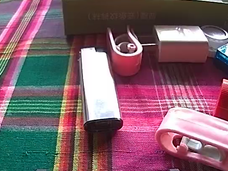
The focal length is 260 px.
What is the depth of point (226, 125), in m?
0.122
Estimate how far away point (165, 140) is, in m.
0.135
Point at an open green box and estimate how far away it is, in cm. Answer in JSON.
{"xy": [171, 8], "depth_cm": 20.8}
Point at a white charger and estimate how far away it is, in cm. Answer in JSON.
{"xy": [181, 42], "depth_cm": 18.4}
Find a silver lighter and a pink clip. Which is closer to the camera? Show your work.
Silver lighter: at (99, 90), depth ≈ 15.9 cm
Pink clip: at (202, 139), depth ≈ 11.7 cm
Compare the depths: 11.7 < 15.9
Closer: pink clip
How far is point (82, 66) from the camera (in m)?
0.177
